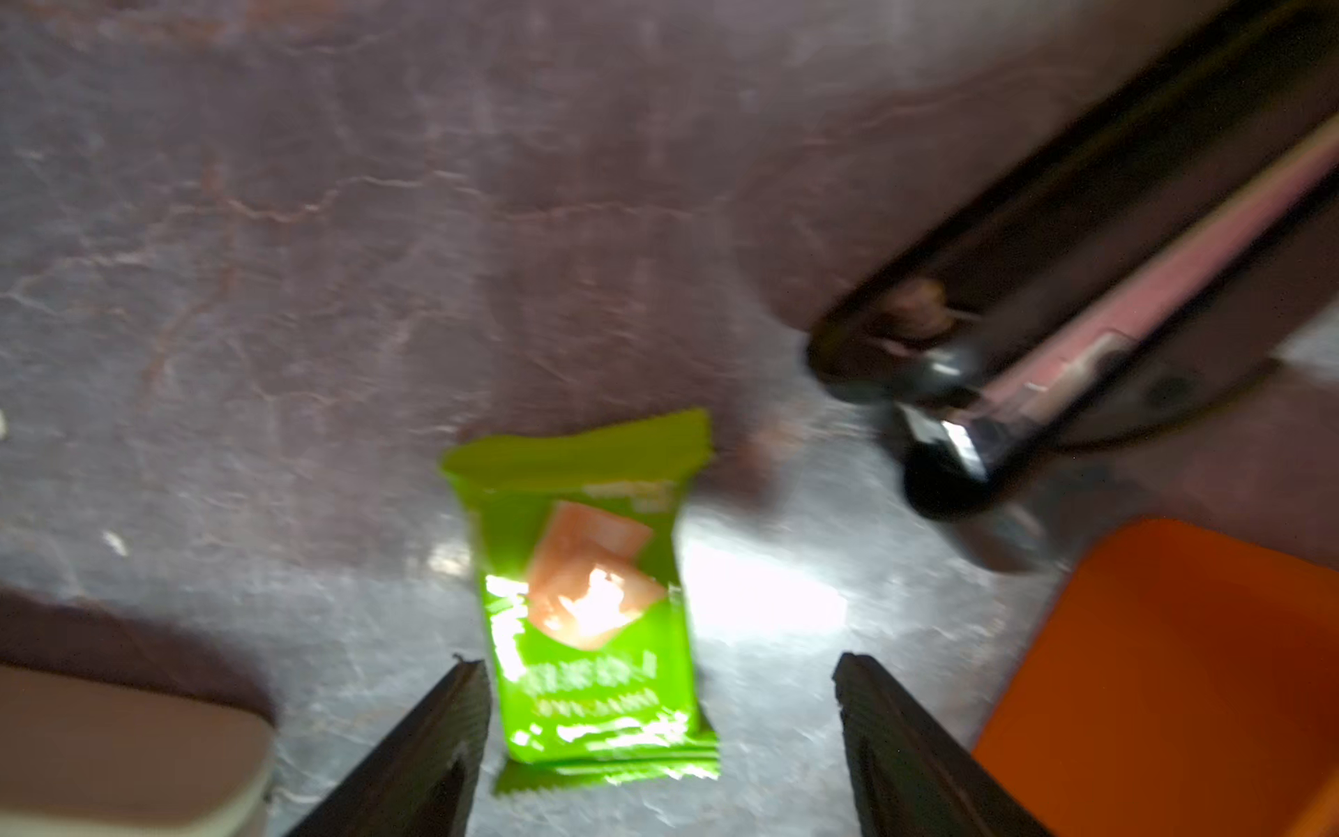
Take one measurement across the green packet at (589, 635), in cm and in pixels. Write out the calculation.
Physical size ≈ 8.0 cm
Edge pixels: (575, 435), (600, 783)
Size in pixels = √((600 - 575)² + (783 - 435)²) = 349 px
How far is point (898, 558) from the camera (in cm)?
12.0
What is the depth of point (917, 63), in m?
0.090
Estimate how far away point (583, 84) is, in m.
0.085
